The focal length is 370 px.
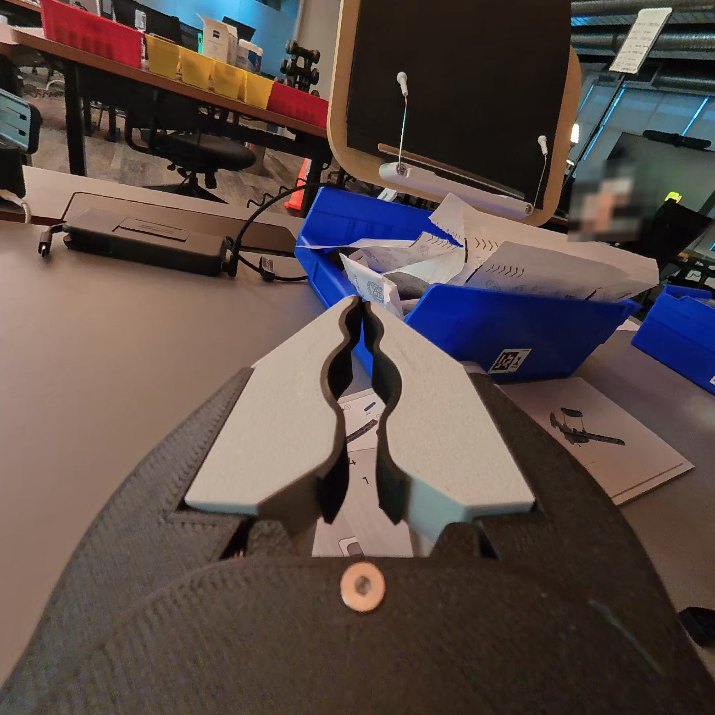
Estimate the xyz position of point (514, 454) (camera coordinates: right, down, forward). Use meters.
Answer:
(0.032, 0.019, 0.074)

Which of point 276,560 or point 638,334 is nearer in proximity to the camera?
point 276,560

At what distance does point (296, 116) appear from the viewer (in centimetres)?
152.7

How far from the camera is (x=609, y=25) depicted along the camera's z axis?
4449mm

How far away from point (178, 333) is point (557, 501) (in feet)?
0.908

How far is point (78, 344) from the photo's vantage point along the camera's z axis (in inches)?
9.56

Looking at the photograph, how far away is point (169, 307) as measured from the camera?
0.303m

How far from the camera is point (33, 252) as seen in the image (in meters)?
0.308

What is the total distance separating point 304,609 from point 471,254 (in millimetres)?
240

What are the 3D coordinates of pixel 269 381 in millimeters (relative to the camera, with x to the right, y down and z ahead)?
(-21, 5, 93)

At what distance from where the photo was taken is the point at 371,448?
0.776 ft

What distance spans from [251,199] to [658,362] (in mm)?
3030

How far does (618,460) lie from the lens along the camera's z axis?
30.8cm

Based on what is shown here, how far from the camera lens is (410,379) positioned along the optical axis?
93 millimetres

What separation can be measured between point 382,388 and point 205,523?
5.8cm

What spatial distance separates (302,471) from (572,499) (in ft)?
0.160

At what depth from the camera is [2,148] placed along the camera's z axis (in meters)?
0.337

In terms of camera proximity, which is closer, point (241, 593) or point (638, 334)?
point (241, 593)

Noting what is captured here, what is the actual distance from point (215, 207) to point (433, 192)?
1.050ft

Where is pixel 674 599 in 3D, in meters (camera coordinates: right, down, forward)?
(0.185, 0.139, 0.217)
